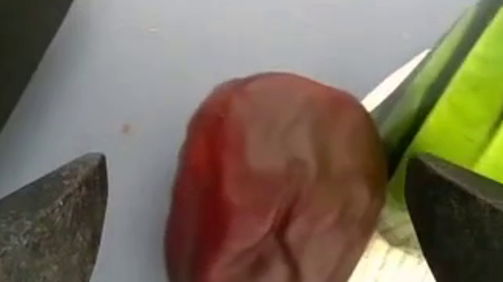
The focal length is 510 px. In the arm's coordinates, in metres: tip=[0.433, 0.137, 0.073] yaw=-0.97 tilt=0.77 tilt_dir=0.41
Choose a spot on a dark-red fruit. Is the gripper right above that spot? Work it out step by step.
Dark-red fruit: pixel (278, 198)
Where the gripper would land: (247, 197)
Error right in the image ≈ 0.008 m
Error up in the image ≈ -0.001 m
Image right, in the arm's axes = (cos(yaw), sin(yaw)) = (cos(-0.97), sin(-0.97)) = (0.565, -0.825)
Image up, in the arm's axes = (-sin(yaw), cos(yaw)) = (0.825, 0.565)
Move = error right · image right + error up · image up = 0.008 · (0.565, -0.825) + (-0.001) · (0.825, 0.565) = (0.004, -0.007) m
Target = tip + move = (0.433, 0.137) + (0.004, -0.007) = (0.437, 0.130) m
Length of the move = √(0.004² + (-0.007)²) = 0.008 m
Lined up (within 0.02 m)? 0.008 < 0.02, so yes
